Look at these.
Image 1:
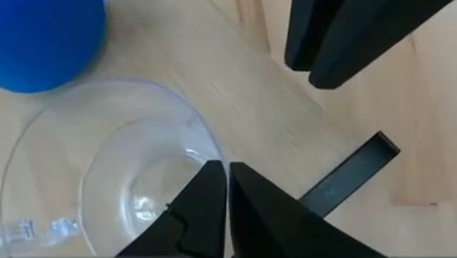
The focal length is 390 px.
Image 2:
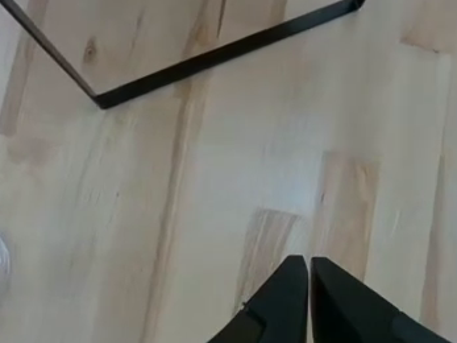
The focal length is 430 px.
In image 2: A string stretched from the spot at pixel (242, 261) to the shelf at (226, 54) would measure 150 millimetres.
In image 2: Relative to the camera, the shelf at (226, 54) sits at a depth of 319 millimetres.
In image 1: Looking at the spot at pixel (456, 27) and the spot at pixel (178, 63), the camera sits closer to the spot at pixel (178, 63).
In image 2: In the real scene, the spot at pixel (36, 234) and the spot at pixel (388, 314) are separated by 275 millimetres, point to point.
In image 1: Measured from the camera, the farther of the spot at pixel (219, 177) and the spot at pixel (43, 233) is the spot at pixel (43, 233).
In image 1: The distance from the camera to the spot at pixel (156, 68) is 250 millimetres.
